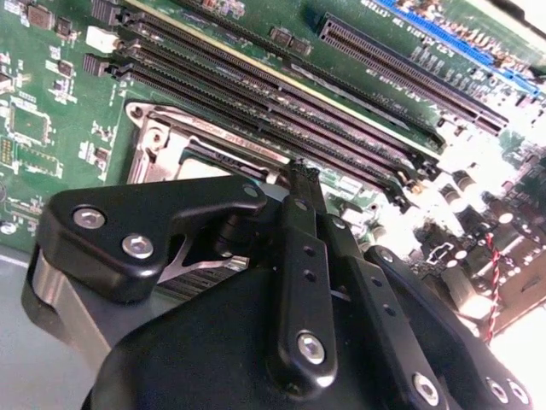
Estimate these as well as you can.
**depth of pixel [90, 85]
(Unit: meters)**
about 0.148m

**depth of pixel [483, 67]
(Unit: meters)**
about 0.139m

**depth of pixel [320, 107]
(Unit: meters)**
about 0.147m

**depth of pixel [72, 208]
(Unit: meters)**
about 0.073m

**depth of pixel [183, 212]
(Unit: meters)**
about 0.089m

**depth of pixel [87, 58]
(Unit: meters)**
about 0.124m

